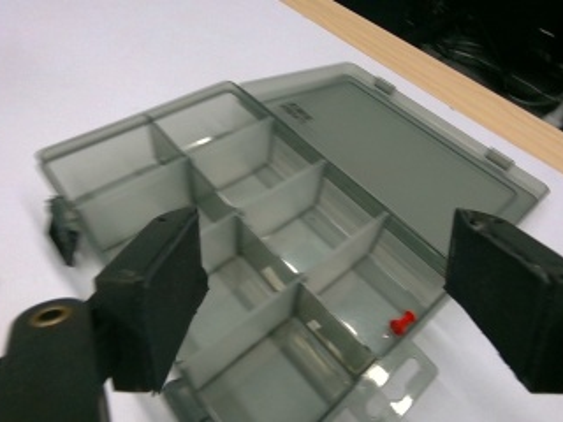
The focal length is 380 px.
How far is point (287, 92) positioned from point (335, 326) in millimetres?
199

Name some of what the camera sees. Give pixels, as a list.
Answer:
- small red pushpin (400, 324)

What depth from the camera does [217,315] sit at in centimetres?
20.3

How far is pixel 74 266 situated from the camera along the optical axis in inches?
8.44

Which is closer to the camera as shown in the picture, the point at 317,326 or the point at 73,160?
the point at 317,326

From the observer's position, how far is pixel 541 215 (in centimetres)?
26.4

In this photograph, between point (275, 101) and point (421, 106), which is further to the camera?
point (421, 106)

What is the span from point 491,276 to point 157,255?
0.230 ft

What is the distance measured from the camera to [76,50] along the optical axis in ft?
1.14

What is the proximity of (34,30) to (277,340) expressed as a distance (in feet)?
1.21

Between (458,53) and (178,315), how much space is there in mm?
1960

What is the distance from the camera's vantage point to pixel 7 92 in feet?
1.00

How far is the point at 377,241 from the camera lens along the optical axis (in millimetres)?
221

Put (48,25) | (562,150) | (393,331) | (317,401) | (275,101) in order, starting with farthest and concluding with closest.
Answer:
(48,25)
(562,150)
(275,101)
(393,331)
(317,401)

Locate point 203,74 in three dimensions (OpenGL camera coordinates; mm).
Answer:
(-69, 121, -341)

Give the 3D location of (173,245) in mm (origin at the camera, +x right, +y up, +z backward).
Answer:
(-22, -7, -80)

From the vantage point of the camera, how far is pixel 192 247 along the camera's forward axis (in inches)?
3.60

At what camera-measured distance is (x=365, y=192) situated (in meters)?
0.21
